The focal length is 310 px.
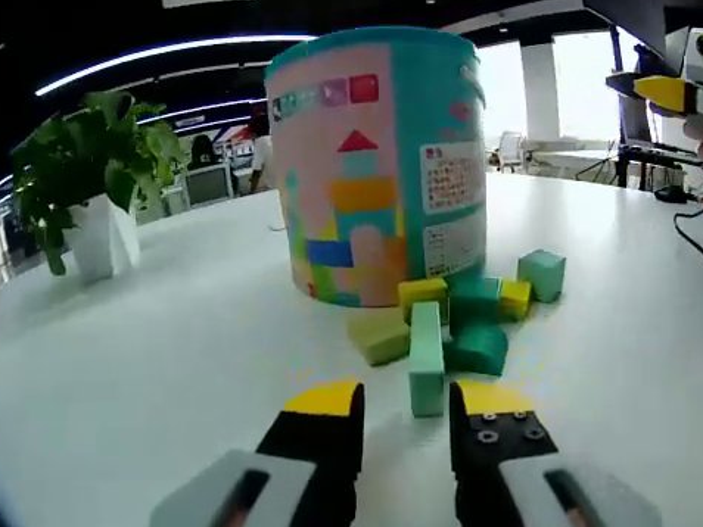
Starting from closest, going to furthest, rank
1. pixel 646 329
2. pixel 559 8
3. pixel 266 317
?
1. pixel 646 329
2. pixel 266 317
3. pixel 559 8

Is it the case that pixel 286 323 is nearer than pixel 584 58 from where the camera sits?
Yes

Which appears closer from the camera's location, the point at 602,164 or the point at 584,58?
the point at 602,164

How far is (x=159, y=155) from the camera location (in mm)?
432

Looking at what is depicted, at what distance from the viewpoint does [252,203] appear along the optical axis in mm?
824

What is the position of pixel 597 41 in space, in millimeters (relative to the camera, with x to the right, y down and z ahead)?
(3417, -3250, 2524)

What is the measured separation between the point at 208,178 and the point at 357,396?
108.05 inches

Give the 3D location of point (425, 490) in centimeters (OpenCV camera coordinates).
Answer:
(2.5, 9.0, 9.5)

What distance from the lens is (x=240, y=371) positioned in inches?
7.17

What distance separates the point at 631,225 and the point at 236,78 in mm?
6713

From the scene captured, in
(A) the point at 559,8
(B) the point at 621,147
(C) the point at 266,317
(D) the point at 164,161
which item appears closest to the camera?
(C) the point at 266,317

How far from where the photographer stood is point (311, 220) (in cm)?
22.7

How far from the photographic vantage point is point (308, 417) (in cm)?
8.9

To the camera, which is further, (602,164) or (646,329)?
(602,164)

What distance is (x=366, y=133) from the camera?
0.186m

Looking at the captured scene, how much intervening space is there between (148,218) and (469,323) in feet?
10.273

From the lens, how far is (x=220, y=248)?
0.458 meters

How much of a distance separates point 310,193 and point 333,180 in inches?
0.90

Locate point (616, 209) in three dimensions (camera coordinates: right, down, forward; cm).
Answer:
(45.7, -9.1, 38.9)

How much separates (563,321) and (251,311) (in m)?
0.244

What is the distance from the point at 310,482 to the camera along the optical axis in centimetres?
6.0

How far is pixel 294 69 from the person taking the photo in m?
0.187

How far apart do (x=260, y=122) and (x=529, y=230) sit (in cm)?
353.2
